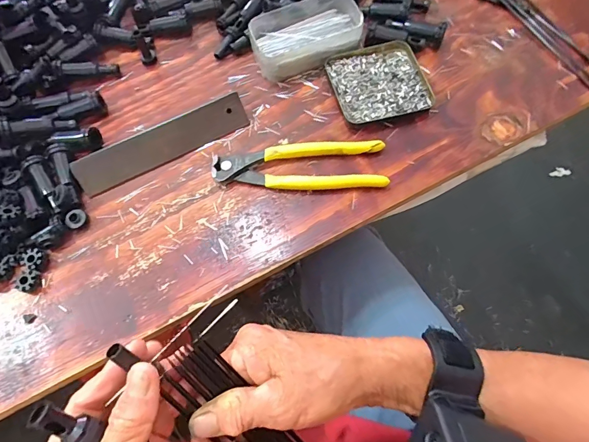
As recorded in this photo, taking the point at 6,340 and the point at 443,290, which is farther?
the point at 443,290

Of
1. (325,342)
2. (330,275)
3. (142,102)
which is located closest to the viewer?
(325,342)

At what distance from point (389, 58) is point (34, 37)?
398mm

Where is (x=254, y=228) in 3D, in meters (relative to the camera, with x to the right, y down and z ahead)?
(-0.037, 0.007, 0.364)

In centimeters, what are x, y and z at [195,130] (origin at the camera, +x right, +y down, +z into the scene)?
(-10.1, -9.2, 39.5)

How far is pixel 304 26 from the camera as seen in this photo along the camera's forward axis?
17.32 inches

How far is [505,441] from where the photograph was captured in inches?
9.04

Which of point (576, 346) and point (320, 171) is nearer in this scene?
point (320, 171)

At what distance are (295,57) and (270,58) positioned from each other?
2.6 centimetres

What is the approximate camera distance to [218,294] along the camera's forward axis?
33.7 cm

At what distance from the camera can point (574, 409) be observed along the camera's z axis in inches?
9.58

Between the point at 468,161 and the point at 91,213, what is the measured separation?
0.37m

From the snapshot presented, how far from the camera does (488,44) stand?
42.8cm

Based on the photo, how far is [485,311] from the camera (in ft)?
3.30

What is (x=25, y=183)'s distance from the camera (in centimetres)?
36.7

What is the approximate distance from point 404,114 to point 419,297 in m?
0.22

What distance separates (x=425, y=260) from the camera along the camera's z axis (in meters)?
1.06

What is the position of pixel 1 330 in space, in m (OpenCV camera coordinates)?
(-0.253, 0.095, 0.334)

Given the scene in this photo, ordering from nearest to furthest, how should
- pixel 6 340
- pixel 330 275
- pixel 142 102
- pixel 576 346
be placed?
pixel 6 340
pixel 142 102
pixel 330 275
pixel 576 346

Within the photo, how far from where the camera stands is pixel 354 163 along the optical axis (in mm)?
381

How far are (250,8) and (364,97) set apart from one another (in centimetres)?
17.9

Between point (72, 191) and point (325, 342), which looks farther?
point (72, 191)

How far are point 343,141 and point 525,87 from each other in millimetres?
205
